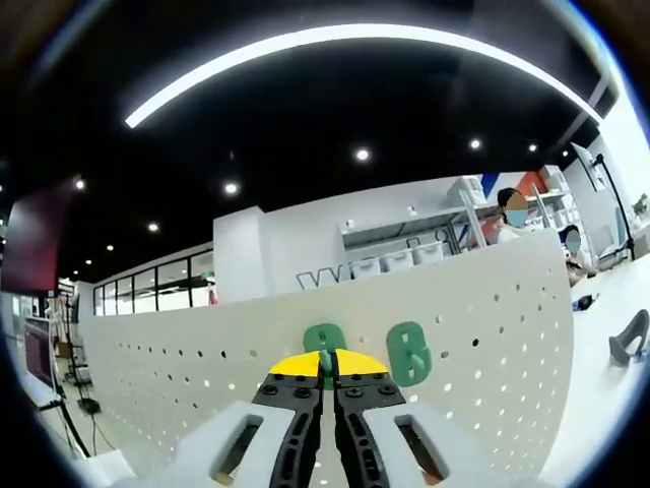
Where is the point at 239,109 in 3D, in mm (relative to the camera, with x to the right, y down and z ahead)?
(-921, -1469, 1721)

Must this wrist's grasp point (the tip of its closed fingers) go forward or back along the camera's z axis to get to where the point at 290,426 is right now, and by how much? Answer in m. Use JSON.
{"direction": "back", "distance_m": 0.081}

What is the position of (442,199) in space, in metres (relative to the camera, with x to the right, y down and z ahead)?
(1.640, -0.748, 2.727)

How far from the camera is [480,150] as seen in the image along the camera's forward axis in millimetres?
2575

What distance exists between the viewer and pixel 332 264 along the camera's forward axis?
2.65 meters

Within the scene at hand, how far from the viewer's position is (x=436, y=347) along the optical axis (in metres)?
0.12

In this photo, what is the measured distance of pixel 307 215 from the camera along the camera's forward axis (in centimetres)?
286.4

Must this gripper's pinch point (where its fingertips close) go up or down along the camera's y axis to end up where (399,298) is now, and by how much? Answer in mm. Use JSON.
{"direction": "up", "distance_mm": 25}

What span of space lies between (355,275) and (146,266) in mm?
4572

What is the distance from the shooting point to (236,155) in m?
2.30

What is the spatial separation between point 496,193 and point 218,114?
4105mm

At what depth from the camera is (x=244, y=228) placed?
2.63m

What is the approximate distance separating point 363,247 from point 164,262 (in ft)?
12.78

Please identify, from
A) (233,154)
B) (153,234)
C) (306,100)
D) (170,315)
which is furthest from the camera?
(153,234)

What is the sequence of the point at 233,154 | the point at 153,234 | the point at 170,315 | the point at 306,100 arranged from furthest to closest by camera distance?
the point at 153,234
the point at 233,154
the point at 306,100
the point at 170,315

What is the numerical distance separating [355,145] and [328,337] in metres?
2.73

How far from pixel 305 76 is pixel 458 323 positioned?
2222 mm

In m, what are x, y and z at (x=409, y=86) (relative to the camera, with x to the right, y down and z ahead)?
(0.851, -1.725, 1.638)

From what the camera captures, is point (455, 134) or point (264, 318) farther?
point (455, 134)

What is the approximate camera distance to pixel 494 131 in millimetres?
2156

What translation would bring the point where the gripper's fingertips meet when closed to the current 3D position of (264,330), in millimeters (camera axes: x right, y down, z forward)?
(-55, -1, 8)

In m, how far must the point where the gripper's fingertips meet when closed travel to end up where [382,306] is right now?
0.03

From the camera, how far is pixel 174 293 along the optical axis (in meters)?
3.27

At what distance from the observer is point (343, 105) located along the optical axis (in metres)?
1.89

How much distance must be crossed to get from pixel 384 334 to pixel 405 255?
200.0cm

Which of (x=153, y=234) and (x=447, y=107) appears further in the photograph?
(x=153, y=234)
